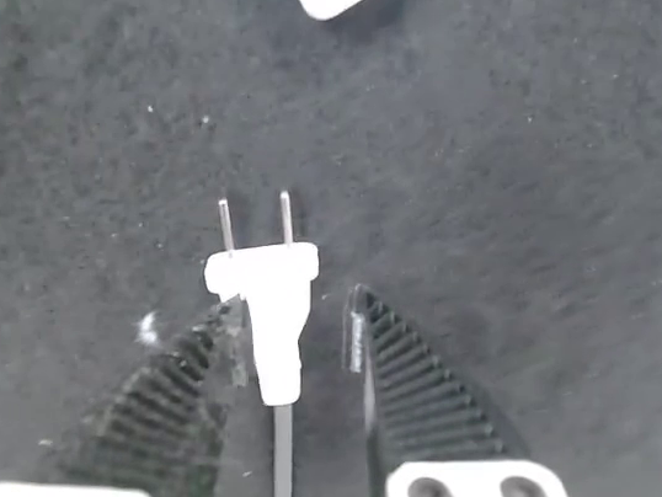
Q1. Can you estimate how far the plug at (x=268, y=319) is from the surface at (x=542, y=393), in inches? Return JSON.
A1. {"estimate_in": 3.3}

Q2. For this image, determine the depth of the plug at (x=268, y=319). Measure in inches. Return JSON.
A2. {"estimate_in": 4.6}

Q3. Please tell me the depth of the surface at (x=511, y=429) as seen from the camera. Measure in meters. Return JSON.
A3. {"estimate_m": 0.092}

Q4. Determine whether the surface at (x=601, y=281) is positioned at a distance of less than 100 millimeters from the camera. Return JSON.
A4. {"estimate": false}

